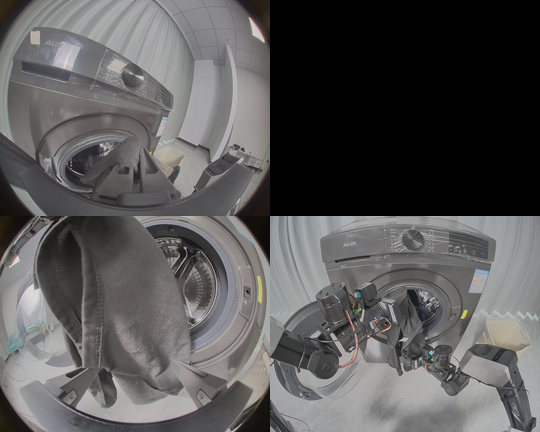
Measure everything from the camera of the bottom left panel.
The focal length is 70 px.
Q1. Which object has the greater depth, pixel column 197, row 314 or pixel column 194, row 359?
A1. Pixel column 197, row 314.

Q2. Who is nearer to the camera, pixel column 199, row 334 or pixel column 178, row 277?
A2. Pixel column 199, row 334.

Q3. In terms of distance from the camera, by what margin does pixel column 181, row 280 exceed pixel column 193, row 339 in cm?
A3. 16.1 centimetres.

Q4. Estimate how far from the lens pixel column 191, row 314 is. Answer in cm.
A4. 35.0 centimetres.

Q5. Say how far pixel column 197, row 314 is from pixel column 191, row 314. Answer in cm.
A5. 3.5 centimetres.

